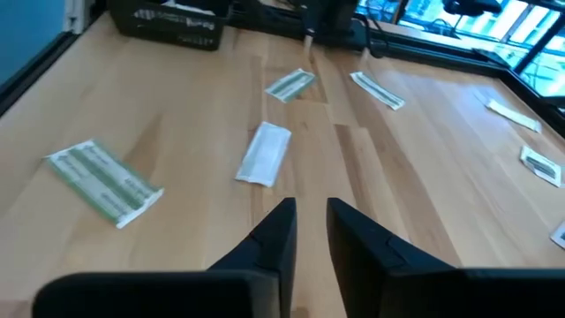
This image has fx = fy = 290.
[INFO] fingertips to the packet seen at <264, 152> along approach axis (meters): 0.177
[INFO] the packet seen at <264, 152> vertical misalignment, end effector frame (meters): down by 0.039
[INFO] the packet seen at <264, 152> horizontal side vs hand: left
